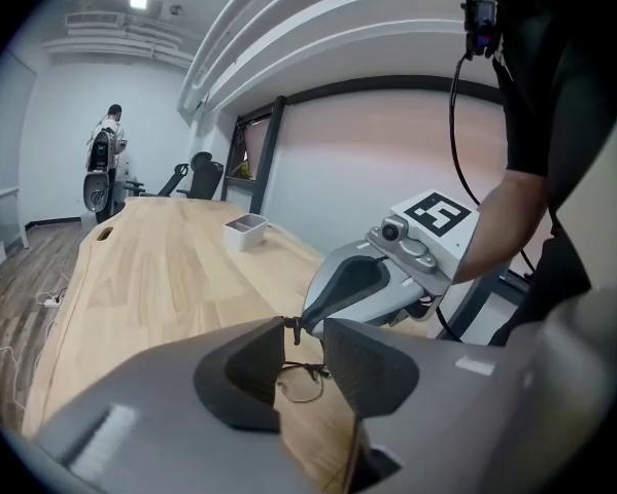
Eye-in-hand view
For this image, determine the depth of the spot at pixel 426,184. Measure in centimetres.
67.4 cm.
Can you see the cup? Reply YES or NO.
NO.
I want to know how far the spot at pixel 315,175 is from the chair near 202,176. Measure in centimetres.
92.5 cm.
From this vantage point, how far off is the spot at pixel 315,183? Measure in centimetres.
111.2 cm.
